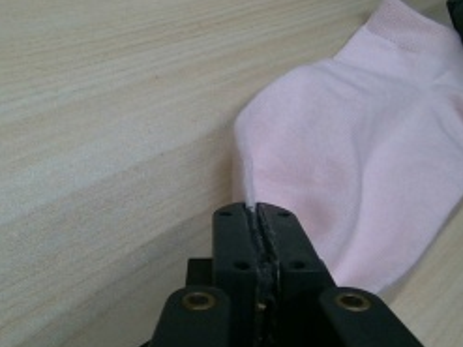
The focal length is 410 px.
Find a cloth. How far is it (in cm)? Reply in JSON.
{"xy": [372, 135], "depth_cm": 15.2}
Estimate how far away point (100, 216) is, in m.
0.11
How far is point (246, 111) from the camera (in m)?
0.13
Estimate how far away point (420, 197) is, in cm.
14.7
